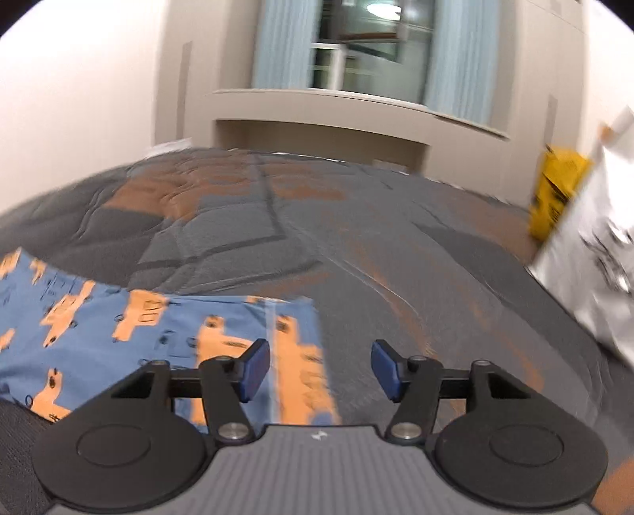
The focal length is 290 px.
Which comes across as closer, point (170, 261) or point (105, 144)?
point (170, 261)

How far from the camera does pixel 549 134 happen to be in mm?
1297

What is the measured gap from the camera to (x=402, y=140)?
1847mm

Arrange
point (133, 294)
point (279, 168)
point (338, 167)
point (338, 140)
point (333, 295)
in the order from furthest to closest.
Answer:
1. point (338, 140)
2. point (338, 167)
3. point (279, 168)
4. point (333, 295)
5. point (133, 294)

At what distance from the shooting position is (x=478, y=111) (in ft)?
5.644

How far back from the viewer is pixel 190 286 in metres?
0.283

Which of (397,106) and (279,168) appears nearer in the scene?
(279,168)

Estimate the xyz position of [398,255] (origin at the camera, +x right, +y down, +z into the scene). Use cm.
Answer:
(11.3, -2.7, 41.4)

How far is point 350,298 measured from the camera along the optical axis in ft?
0.981

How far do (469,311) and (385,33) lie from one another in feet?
7.013

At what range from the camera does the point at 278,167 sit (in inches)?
36.68

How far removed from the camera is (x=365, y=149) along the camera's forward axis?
1.932 metres

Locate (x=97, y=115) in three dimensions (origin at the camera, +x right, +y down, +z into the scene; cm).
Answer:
(-139.4, -99.4, 124.4)

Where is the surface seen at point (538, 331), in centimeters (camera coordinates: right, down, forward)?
(25.9, 6.8, 27.4)

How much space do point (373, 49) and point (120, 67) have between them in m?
2.008

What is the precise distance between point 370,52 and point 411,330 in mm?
2642

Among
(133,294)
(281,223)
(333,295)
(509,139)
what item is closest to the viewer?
(133,294)

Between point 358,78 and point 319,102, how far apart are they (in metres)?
0.896

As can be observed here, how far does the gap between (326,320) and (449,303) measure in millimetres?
151

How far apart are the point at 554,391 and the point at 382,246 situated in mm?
312

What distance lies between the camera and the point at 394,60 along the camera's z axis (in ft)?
6.602

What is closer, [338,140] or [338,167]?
[338,167]

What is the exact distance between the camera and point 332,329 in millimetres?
252
